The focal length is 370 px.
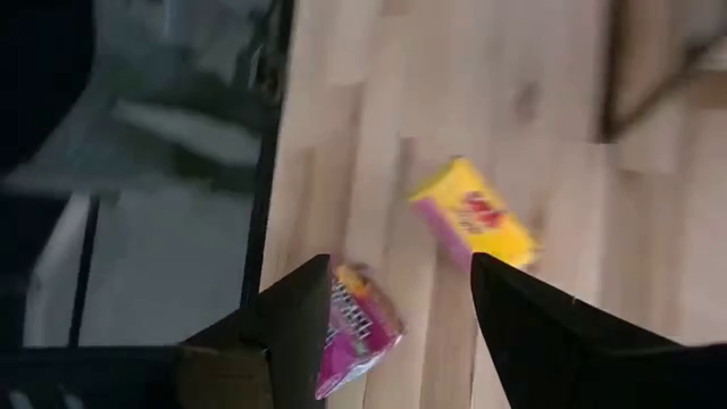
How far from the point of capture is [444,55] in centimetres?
35.6

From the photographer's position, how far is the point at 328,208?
0.379 m

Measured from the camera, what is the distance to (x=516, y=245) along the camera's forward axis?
0.662 feet

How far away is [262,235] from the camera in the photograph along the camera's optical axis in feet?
1.312

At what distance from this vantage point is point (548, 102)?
1.051 ft

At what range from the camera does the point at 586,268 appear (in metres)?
0.298

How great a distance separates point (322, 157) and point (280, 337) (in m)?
0.335

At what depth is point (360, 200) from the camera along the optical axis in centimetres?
36.9

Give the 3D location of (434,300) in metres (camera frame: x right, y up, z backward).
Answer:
(0.058, -0.087, -0.335)

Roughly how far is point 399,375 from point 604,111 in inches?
11.46

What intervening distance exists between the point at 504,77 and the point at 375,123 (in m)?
0.128

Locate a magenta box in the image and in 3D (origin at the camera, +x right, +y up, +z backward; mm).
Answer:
(358,324), at (-9, -85, -262)

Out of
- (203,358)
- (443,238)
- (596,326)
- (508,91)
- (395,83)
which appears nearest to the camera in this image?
(203,358)

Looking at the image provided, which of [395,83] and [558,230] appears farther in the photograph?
[395,83]

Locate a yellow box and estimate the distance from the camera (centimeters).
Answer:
(475,216), 20.8 centimeters

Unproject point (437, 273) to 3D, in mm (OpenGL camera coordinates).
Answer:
(61, -63, -337)

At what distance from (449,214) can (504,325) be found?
131mm

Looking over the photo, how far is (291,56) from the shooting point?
1.362 ft

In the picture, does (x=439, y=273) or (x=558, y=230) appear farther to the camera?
(x=439, y=273)
